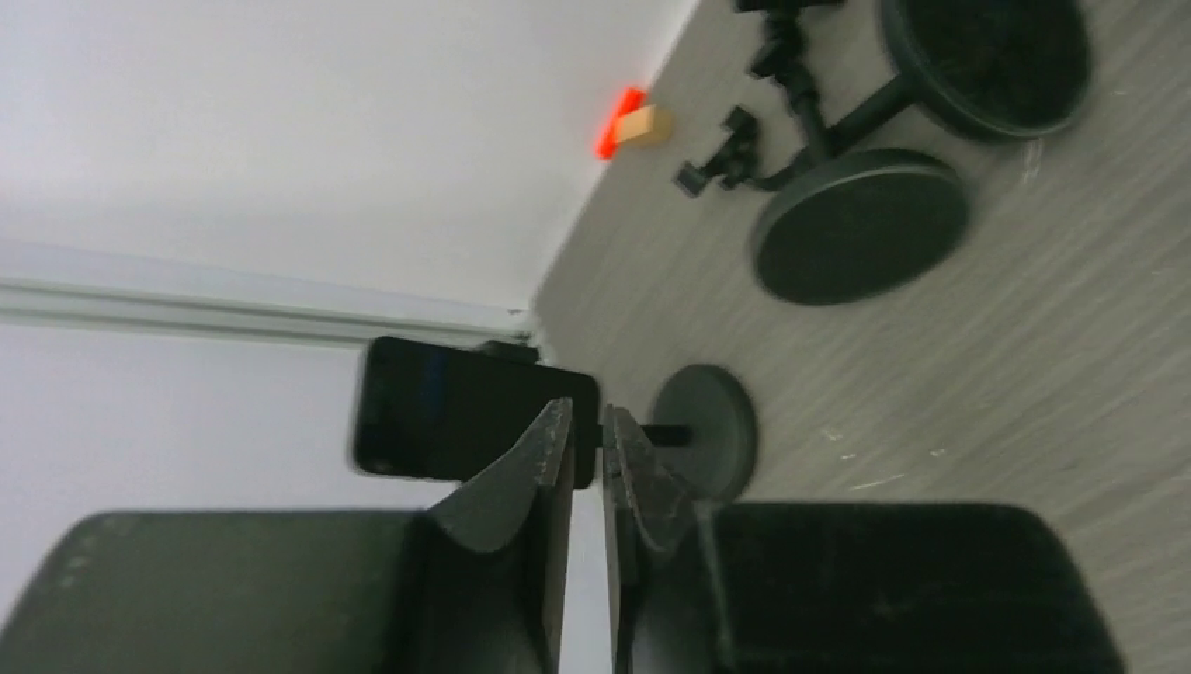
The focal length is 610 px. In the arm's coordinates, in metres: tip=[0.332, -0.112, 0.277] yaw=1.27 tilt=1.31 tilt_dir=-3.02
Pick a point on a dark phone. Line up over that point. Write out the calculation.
Dark phone: at (472, 414)
Spot straight below the gripper: (1035, 440)
Gap right in the image ≈ -0.188 m
Gap up in the image ≈ 0.015 m
Image right, in the arm's axes = (cos(yaw), sin(yaw)) = (cos(1.27), sin(1.27)) = (0.296, 0.955)
Image up, in the arm's axes = (-sin(yaw), cos(yaw)) = (-0.955, 0.296)
Move = gap right × image right + gap up × image up = -0.188 × (0.296, 0.955) + 0.015 × (-0.955, 0.296) = (-0.070, -0.175) m
Goal = tip + move = (0.332, -0.112) + (-0.070, -0.175) = (0.262, -0.287) m
Distance to move = √((-0.070)² + (-0.175)²) = 0.188 m
Lined up before the move (within 0.02 m)? 0.188 ≥ 0.02, so no
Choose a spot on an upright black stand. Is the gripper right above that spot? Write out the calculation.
Upright black stand: at (702, 428)
Spot straight below the gripper: (1035, 440)
Gap right in the image ≈ -0.212 m
Gap up in the image ≈ 0.016 m
Image right, in the arm's axes = (cos(yaw), sin(yaw)) = (cos(1.27), sin(1.27)) = (0.296, 0.955)
Image up, in the arm's axes = (-sin(yaw), cos(yaw)) = (-0.955, 0.296)
Move = gap right × image right + gap up × image up = -0.212 × (0.296, 0.955) + 0.016 × (-0.955, 0.296) = (-0.078, -0.198) m
Goal = tip + move = (0.332, -0.112) + (-0.078, -0.198) = (0.254, -0.310) m
Distance to move = √((-0.078)² + (-0.198)²) = 0.213 m
Lined up (within 0.02 m)? 0.213 ≥ 0.02, so no
